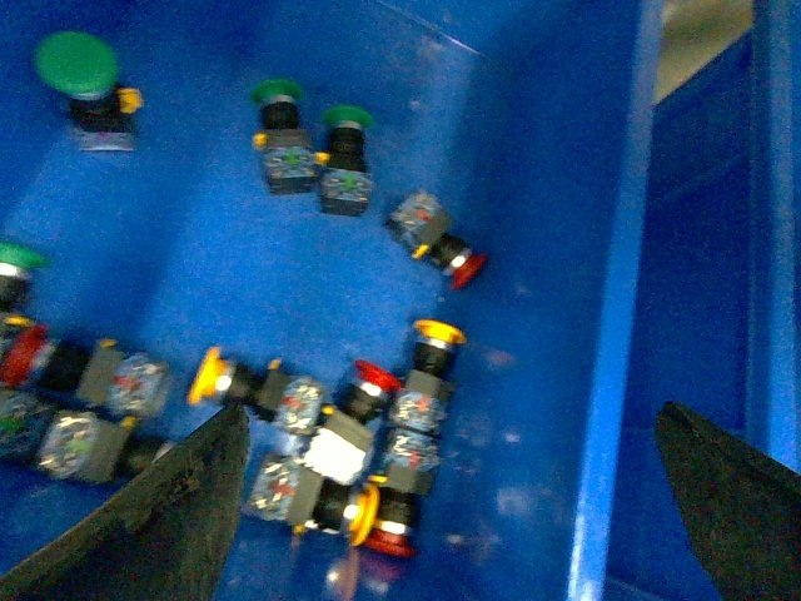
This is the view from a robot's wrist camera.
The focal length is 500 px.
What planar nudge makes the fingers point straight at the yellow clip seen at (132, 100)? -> Left by 7.0 inches and up by 1.0 inches
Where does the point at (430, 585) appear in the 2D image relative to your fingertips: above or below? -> Below
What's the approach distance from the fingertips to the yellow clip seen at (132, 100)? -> About 10.2 inches
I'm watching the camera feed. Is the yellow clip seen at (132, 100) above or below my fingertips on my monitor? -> Above
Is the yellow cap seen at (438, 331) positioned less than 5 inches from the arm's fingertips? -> No
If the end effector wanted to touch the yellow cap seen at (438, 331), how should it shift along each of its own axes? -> Right by 0.7 inches, down by 4.7 inches and forward by 8.6 inches
